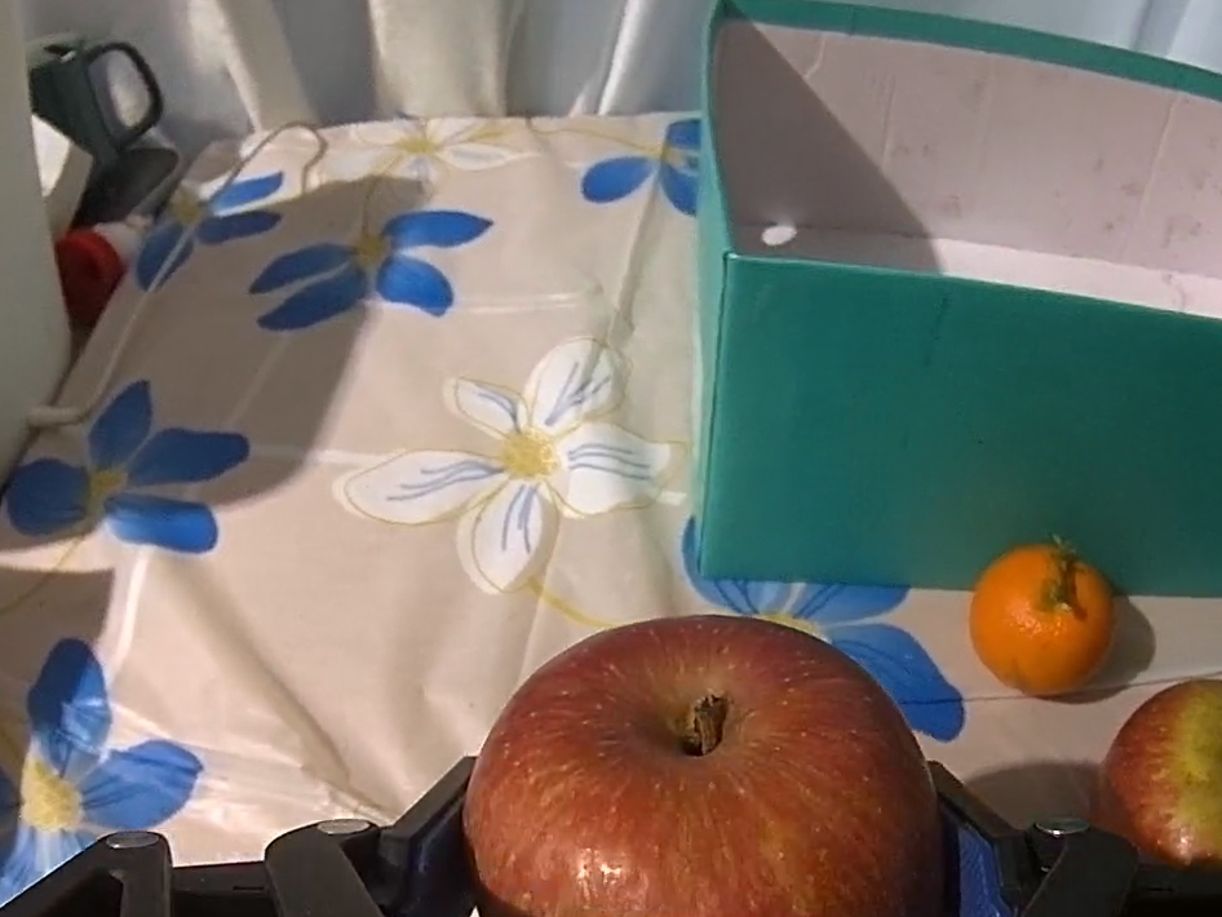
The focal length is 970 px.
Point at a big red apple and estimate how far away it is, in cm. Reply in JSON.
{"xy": [696, 819], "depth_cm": 10.0}
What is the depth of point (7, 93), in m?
0.268
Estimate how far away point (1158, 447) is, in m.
0.235
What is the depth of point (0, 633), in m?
0.247
